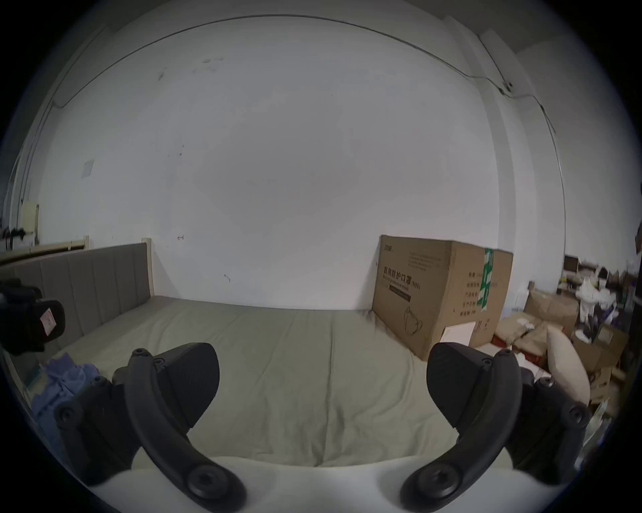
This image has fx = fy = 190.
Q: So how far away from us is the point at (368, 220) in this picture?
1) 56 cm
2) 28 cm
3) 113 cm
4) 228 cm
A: 3
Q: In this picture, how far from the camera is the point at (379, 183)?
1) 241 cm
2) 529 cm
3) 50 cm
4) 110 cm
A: 4
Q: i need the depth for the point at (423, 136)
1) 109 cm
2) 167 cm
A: 1
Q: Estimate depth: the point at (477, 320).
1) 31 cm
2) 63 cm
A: 2
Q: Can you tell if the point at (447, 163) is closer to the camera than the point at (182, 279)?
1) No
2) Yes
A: 1
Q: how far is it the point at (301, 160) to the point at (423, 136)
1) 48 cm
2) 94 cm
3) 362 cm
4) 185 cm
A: 2
